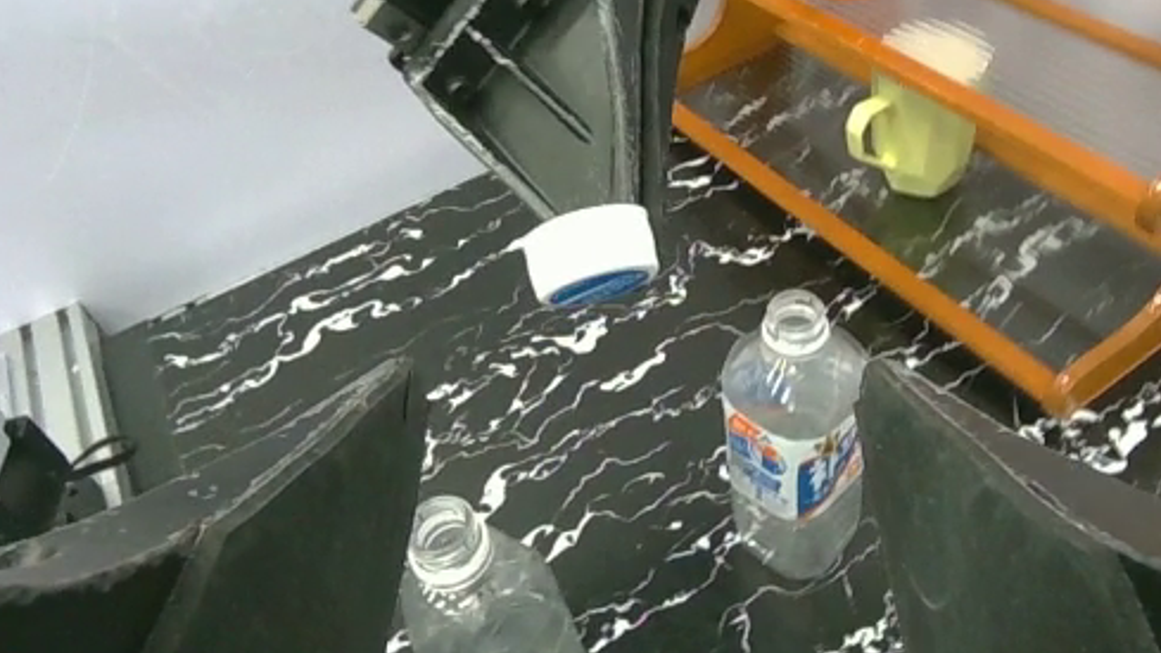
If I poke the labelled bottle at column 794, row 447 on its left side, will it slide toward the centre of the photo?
no
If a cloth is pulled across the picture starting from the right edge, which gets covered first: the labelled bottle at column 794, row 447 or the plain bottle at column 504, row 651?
the labelled bottle
